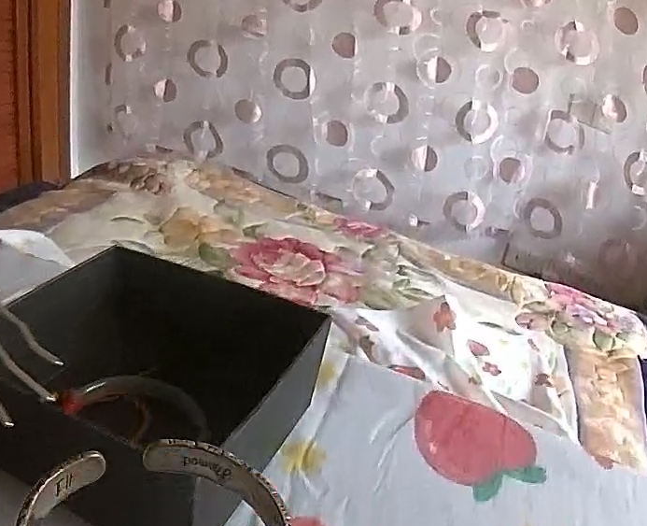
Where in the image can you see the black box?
(251,383)

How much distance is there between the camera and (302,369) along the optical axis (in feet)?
0.80

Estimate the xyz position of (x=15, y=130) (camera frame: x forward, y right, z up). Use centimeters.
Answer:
(117.8, -67.5, 34.2)

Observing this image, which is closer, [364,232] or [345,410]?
[345,410]

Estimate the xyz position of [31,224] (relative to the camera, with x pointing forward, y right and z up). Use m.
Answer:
(0.990, -0.538, 0.092)

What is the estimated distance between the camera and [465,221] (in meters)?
2.04

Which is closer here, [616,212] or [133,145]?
[616,212]

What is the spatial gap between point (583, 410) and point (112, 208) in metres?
0.95

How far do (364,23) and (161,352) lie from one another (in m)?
1.81

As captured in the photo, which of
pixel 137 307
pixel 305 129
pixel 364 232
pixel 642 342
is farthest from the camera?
pixel 305 129

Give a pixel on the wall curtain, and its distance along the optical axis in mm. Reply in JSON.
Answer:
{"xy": [391, 35], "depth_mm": 1860}

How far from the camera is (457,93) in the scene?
1.89 metres

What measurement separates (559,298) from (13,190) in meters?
1.26

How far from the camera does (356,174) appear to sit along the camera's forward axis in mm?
2066

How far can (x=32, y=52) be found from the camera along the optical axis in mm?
1148

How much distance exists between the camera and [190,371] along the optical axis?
289 millimetres

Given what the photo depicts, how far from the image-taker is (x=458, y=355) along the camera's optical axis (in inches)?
36.14

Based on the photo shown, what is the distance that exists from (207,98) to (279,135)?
301mm

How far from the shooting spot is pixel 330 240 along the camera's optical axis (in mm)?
1272
